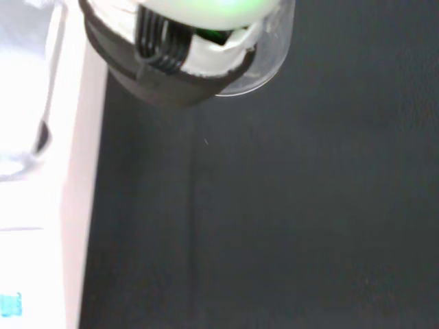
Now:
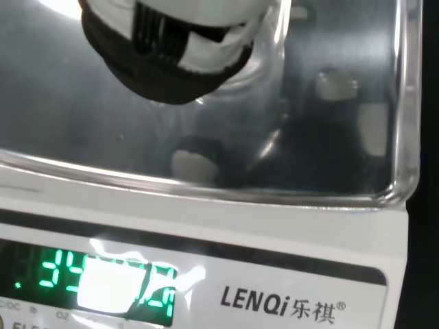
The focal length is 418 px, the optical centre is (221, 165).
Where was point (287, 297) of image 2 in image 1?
out of view
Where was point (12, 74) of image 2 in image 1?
out of view
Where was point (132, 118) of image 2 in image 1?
out of view
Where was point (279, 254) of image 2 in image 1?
out of view
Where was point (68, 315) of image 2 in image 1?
out of view
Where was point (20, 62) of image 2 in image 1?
out of view
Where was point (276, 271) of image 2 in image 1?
out of view
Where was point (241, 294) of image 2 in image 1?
out of view
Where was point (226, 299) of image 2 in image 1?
out of view
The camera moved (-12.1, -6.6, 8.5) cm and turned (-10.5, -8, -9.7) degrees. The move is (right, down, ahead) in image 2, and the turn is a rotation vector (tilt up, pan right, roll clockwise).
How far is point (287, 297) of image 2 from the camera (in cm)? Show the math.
Match in image 1: out of view, so can't triangulate
Estimated depth: about 15.8 cm
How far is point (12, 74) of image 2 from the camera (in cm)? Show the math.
Match in image 1: out of view, so can't triangulate
Estimated depth: about 17.7 cm
